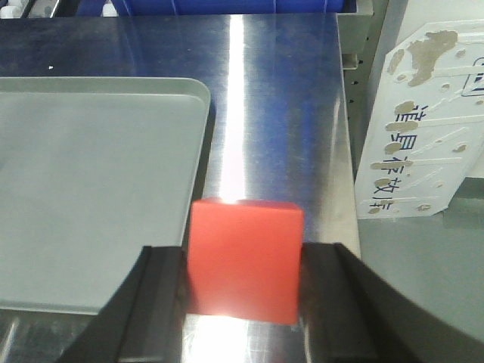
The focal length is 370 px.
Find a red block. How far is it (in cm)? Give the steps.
Position in the image: (244, 247)
Endpoints: (187, 256), (299, 263)
Size in pixels = √((299 − 187)² + (263 − 256)²) = 112 px
Real size ≈ 3.1 cm
Depth = focal length × real size / size in pixels = 370 × 3.1 / 112 = 10.2 cm
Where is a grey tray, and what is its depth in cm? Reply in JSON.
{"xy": [100, 153], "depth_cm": 36.6}
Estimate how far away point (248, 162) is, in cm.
35.2
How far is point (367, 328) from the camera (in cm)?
7.7
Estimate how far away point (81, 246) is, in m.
0.31
